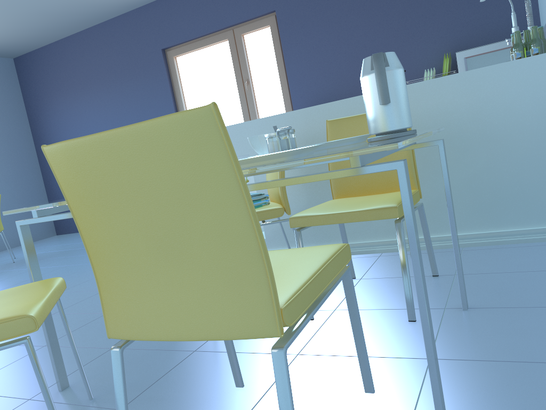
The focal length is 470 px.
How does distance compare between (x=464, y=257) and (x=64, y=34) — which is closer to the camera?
(x=464, y=257)

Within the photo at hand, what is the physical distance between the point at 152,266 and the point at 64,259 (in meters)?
3.91

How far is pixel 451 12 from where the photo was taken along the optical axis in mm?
4052

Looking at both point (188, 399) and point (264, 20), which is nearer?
point (188, 399)

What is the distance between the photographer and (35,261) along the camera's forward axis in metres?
1.47

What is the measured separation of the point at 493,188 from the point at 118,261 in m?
1.84

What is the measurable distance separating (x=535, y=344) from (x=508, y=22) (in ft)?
11.4

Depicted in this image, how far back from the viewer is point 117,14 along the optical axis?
5.53 meters

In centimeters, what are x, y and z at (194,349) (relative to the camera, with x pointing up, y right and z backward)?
(-50, -27, -163)

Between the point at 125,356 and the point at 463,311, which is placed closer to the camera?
the point at 463,311

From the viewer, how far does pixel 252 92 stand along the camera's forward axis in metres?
5.06

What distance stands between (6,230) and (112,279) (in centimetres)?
614

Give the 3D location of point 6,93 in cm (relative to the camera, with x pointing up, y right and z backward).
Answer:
(150, -357, -634)

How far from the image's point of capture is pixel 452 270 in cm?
193

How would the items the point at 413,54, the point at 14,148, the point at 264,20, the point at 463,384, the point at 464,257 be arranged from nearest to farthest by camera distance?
the point at 463,384 < the point at 464,257 < the point at 413,54 < the point at 264,20 < the point at 14,148

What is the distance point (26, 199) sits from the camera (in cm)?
641

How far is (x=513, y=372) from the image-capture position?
112cm

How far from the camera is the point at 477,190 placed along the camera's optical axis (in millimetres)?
2177

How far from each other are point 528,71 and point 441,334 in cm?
127

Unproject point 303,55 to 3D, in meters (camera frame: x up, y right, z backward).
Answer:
(1.48, 0.30, -4.69)

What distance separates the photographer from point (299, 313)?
0.81 m

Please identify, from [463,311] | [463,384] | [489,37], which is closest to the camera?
[463,384]

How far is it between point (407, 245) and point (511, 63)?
0.94 metres
